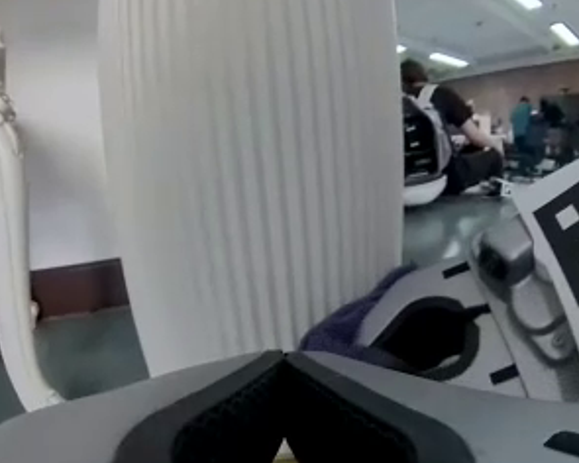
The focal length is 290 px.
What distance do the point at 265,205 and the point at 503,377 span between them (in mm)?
153

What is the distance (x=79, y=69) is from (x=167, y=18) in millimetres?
464

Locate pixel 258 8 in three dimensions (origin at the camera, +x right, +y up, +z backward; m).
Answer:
(-0.017, 0.129, -0.145)

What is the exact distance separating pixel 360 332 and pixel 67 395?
0.393 metres

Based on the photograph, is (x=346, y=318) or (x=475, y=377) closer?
(x=475, y=377)

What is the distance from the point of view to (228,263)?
0.184 m

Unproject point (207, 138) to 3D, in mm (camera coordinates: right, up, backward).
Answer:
(-48, 54, -164)

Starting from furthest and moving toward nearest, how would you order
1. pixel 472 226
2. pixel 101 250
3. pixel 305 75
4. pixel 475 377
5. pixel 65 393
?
1. pixel 472 226
2. pixel 101 250
3. pixel 65 393
4. pixel 305 75
5. pixel 475 377

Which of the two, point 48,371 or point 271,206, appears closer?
point 271,206

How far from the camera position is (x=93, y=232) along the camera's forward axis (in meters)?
0.513

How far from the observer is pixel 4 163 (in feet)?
0.547

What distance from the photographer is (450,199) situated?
1437mm

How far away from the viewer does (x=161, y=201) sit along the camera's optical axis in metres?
0.180

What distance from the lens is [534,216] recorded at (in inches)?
4.41

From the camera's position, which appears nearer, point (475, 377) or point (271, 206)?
point (475, 377)

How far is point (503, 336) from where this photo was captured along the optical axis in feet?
0.397

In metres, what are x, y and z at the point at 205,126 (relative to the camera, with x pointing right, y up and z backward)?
(-0.049, 0.061, -0.162)

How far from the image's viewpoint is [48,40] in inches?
15.36

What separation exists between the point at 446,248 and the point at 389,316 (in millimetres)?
744

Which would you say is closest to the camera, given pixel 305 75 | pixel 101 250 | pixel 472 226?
pixel 305 75

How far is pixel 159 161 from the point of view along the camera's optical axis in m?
0.173

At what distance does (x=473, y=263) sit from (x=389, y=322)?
2.32 inches

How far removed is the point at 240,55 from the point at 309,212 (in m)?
0.103
